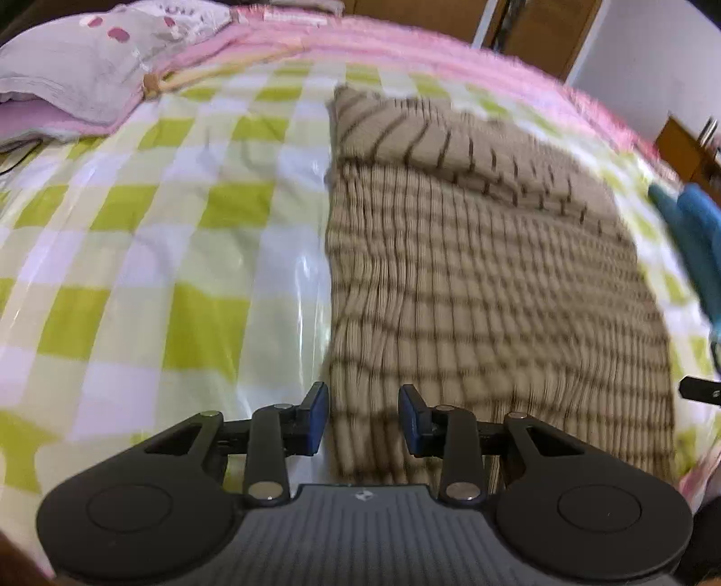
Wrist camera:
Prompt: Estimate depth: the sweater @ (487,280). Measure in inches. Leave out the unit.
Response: 9.1

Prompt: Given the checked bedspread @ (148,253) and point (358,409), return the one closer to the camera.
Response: point (358,409)

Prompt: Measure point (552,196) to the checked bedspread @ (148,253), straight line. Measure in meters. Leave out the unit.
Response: 0.367

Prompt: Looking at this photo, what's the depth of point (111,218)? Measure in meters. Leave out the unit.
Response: 0.216

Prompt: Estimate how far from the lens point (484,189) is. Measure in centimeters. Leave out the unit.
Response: 28.4

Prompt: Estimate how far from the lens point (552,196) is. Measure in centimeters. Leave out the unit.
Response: 29.0

